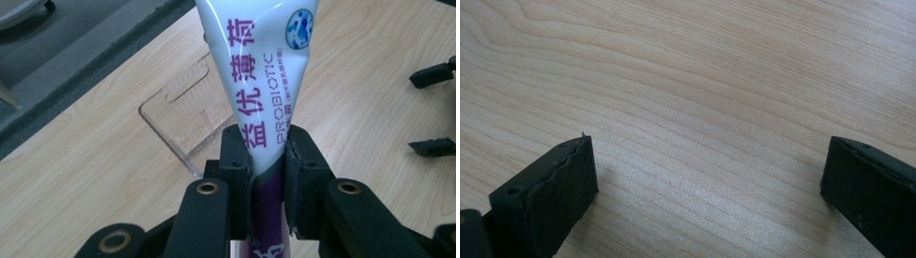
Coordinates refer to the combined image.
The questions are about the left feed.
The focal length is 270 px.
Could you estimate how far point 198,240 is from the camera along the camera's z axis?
54 millimetres

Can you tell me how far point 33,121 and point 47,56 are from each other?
37.0cm

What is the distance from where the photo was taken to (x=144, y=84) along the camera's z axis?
41.1 cm

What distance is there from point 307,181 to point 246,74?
36 mm

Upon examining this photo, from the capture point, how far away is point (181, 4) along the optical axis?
4.623 ft

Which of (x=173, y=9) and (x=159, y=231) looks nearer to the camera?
(x=159, y=231)

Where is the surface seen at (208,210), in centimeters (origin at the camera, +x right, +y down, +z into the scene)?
(-0.5, 1.9, 6.3)

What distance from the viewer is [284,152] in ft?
0.297

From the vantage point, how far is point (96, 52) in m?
1.320

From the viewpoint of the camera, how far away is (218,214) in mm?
62

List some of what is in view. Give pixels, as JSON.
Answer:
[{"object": "clear box", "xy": [186, 114]}]

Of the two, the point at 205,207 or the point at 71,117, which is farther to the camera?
the point at 71,117

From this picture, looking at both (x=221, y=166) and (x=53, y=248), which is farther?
(x=53, y=248)

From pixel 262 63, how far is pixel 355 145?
10.89 inches

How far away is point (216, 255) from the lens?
2.01 inches

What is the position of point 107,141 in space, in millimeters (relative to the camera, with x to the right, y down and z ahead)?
(-166, 17, 374)

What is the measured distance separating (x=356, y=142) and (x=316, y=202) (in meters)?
0.270

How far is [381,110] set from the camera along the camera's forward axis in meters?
0.329
